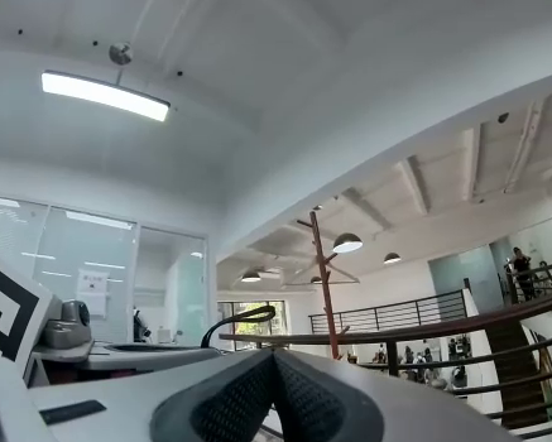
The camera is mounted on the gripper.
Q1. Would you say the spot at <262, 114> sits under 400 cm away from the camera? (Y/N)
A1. Y.

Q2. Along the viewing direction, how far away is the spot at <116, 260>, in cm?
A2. 182.2 cm.

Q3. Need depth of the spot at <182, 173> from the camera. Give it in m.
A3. 2.902 m.

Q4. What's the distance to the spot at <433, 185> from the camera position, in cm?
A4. 417.2 cm.

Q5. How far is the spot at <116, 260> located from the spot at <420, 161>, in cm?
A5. 551.1 cm.

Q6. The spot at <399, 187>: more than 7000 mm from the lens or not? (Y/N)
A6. N.

